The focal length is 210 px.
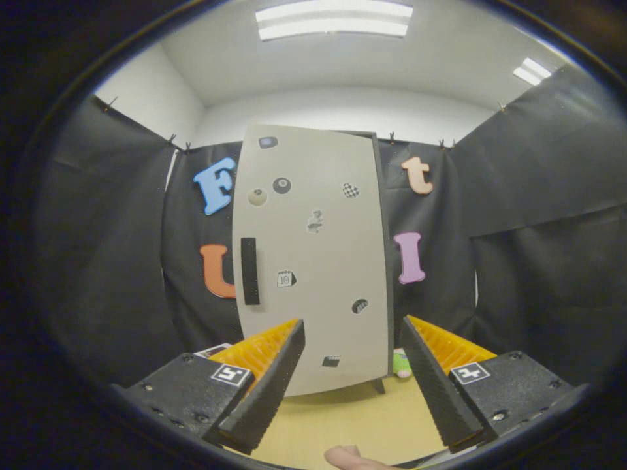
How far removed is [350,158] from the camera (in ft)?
1.760

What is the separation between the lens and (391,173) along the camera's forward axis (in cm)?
120.6

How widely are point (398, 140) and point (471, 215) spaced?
0.766m

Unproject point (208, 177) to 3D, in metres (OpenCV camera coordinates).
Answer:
(-0.684, -0.420, 1.207)

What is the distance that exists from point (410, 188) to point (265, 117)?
1339 mm

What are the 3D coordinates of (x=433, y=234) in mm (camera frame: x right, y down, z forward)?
(701, -12, 1121)

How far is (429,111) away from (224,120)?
1820 millimetres

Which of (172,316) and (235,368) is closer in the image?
(235,368)

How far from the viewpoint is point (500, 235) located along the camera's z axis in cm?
80.2

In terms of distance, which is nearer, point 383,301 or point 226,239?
point 383,301

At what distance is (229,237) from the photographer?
1.137 metres

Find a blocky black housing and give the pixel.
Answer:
(183, 391)

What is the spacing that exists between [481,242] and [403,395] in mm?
1047

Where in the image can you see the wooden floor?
(347, 425)

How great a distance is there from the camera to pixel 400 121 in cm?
134.7

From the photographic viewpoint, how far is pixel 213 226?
115.1cm

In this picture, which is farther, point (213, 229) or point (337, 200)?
point (213, 229)

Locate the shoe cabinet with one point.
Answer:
(313, 261)

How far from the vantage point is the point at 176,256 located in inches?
43.23

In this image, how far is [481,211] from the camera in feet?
3.124
